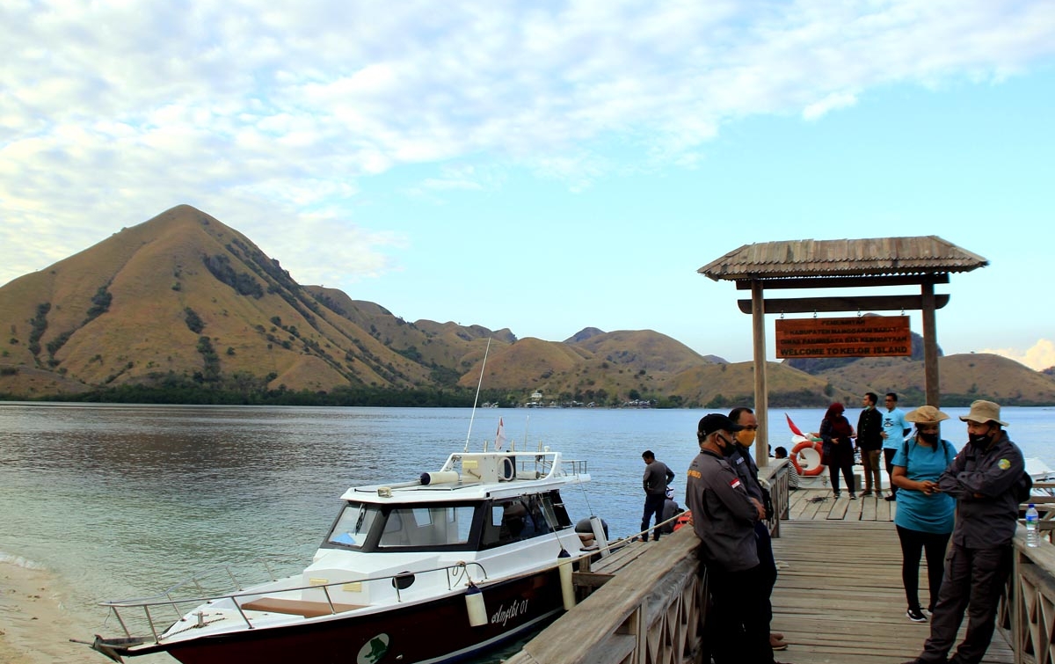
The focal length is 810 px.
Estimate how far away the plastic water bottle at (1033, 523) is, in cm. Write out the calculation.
Edge pixels: (1031, 503), (1033, 547)
Physical span ≈ 31.6 cm
Span in the image = sqrt((1033 - 1031)^2 + (547 - 503)^2) = 44 px
Depth = focal length * physical span / span in the image = 810 * 31.6 / 44 = 581.7 cm
